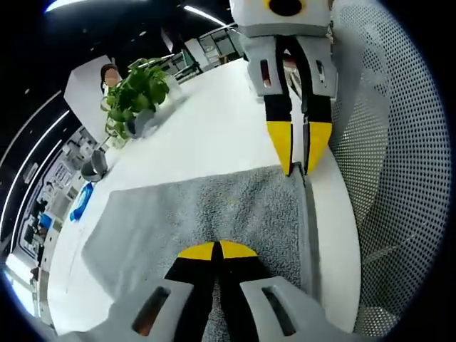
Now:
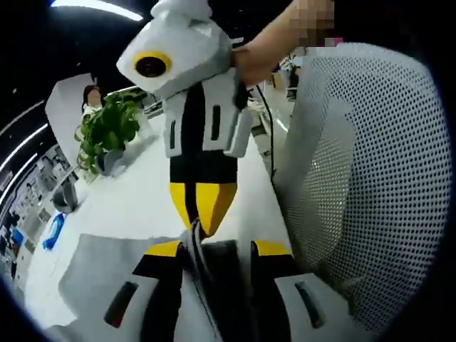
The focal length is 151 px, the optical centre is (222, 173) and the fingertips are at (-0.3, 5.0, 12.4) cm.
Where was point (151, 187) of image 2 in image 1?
[188, 137]
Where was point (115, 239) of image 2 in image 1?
[150, 187]
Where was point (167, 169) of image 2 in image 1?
[206, 121]
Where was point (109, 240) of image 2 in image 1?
[143, 189]
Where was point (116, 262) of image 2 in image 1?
[151, 209]
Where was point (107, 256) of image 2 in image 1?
[141, 206]
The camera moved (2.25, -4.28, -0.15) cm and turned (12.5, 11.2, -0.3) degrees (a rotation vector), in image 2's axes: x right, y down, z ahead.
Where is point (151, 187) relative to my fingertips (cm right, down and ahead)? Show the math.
Match in image 1: (188, 137)
Lens distortion: too large to triangulate
Depth by eye ~ 30.2 cm
Right of the camera ~ -15.4 cm
Down from the camera ~ 3.1 cm
From the fingertips = (right, down, depth) - fingertips = (-15.4, 3.1, 30.2) - (-0.3, 5.0, 12.4) = (-15.1, -1.9, 17.8) cm
Between the fingers? no
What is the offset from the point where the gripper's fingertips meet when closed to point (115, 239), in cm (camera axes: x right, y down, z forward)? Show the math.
Match in image 1: (150, 187)
Lens distortion: too large to triangulate
Depth by eye ~ 19.9 cm
Right of the camera ~ -19.1 cm
Down from the camera ~ 11.8 cm
From the fingertips = (right, down, depth) - fingertips = (-19.1, 11.8, 19.9) - (-0.3, 5.0, 12.4) = (-18.8, 6.8, 7.5) cm
Between the fingers? no
